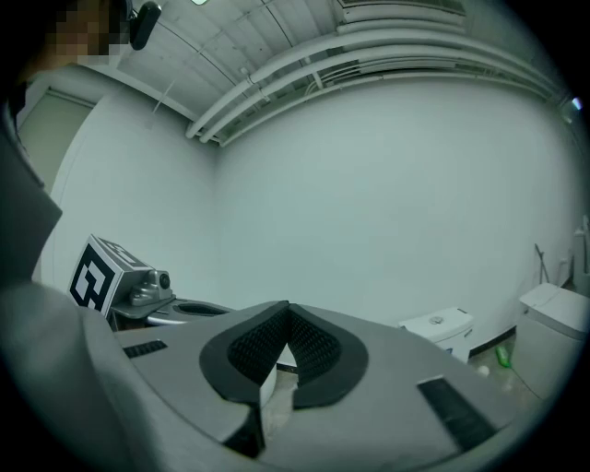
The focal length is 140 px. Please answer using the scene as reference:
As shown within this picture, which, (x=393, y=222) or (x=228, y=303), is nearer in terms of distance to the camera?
(x=393, y=222)

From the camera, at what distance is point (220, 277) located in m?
1.330

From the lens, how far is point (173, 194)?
1.099 meters

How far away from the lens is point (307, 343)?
0.251 ft

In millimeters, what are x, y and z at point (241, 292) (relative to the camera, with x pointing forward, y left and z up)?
(1199, 473, -547)

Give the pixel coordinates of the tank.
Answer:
(439, 324)

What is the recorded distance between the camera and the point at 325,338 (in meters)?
0.062

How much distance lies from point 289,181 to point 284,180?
0.046 meters

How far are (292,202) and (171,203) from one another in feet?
3.828

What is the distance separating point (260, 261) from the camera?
3.706 feet

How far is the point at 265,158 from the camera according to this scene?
1.213 m

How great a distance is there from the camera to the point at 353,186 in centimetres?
87.1

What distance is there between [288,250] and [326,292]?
1.346 feet

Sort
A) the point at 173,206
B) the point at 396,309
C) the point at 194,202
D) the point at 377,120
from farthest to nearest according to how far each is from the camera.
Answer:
the point at 194,202, the point at 173,206, the point at 377,120, the point at 396,309

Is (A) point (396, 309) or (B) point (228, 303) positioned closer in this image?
(A) point (396, 309)

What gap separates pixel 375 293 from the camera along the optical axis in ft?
2.494

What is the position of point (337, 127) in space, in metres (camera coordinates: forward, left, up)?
(0.944, -0.374, 0.868)

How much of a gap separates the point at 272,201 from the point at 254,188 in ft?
0.818
